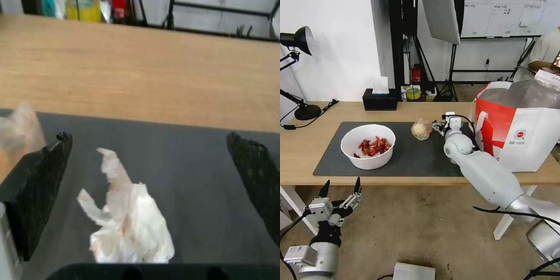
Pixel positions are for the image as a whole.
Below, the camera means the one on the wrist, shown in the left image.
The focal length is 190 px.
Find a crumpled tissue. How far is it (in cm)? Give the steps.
Position in the image: (128, 222)
Edge pixels: (88, 216), (154, 199)
Apparent size = √((154 - 88)² + (216 - 199)²) = 68 px
Physical size ≈ 5.1 cm
Depth = focal length × physical size / apparent size = 190 × 5.1 / 68 = 14.2 cm
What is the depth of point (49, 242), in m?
0.144
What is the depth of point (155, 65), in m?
0.328
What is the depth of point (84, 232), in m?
0.151
